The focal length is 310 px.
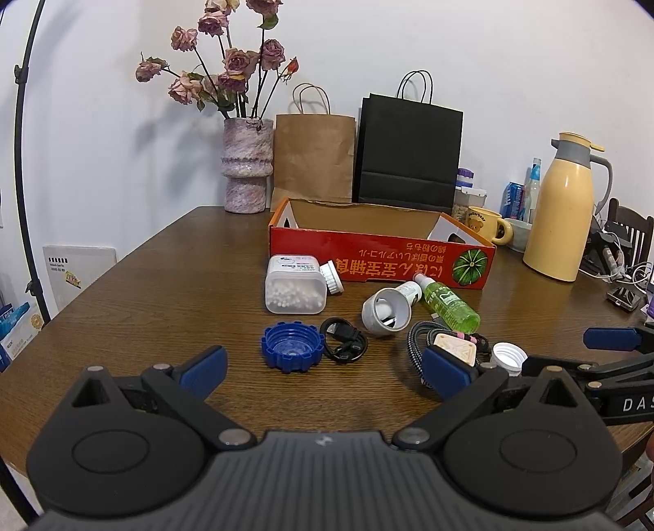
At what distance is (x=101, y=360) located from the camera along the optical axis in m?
0.216

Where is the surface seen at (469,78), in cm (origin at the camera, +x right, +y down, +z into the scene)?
(43.3, -58.3, 70.3)

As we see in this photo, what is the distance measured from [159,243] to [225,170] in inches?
10.74

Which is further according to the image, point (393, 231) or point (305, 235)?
point (393, 231)

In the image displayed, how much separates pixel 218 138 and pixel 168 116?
0.599 feet

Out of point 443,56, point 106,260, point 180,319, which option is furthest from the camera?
point 106,260

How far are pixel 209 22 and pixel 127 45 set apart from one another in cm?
48.4

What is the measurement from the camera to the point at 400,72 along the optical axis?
0.703 meters

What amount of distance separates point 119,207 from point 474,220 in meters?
1.057

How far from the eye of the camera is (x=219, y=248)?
504 mm

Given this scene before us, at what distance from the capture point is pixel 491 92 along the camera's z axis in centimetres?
71.9

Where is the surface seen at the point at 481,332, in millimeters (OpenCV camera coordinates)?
(184, 71, 322)

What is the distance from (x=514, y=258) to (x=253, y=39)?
0.885 m

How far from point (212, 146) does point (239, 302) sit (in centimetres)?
61.8

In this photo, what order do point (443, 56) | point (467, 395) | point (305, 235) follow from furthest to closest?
point (443, 56), point (305, 235), point (467, 395)

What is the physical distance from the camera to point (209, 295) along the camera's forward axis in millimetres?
353

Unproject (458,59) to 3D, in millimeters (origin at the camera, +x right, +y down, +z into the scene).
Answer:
(395, -635, 678)

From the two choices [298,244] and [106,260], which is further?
[106,260]

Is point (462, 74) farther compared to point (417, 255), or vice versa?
point (462, 74)

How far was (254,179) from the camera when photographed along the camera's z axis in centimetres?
71.4

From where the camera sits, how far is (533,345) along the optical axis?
0.975 ft

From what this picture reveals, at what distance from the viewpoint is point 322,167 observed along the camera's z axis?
742 mm

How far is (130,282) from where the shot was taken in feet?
1.173
